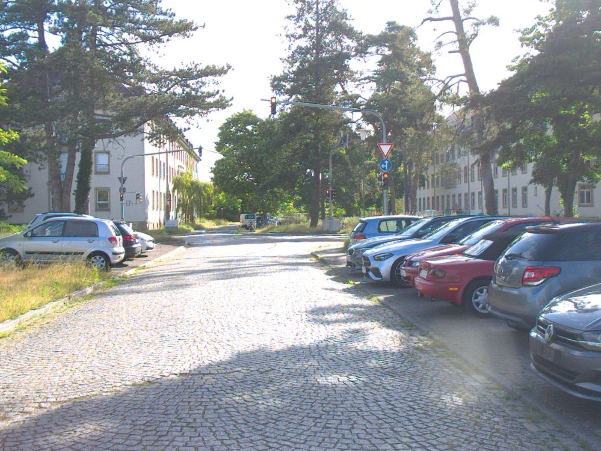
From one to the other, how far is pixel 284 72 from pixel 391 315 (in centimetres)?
5569

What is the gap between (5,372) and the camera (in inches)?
276

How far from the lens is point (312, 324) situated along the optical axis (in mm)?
10027

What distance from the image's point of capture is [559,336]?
19.0ft

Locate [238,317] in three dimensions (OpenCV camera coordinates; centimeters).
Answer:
(-93, 132, 1038)

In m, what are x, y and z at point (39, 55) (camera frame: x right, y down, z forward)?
(-12.97, -8.03, 33.83)

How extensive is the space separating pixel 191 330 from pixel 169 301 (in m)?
3.19

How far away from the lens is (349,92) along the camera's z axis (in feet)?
213

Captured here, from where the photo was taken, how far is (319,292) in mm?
13979

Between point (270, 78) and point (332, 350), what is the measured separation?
59.3 m

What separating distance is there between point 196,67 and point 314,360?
114 feet

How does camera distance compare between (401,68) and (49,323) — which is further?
(401,68)

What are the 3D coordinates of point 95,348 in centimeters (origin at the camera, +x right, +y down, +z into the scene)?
(-242, 138, 811)

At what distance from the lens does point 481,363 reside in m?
7.44

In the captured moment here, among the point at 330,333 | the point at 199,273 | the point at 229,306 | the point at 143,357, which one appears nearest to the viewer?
the point at 143,357

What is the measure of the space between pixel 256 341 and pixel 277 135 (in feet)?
226

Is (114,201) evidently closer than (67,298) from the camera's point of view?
No

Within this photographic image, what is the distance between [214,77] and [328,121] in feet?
67.4

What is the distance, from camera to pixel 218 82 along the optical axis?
1661 inches

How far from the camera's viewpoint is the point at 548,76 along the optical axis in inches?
839

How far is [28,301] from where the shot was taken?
1134cm

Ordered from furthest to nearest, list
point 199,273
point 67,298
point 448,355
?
point 199,273, point 67,298, point 448,355
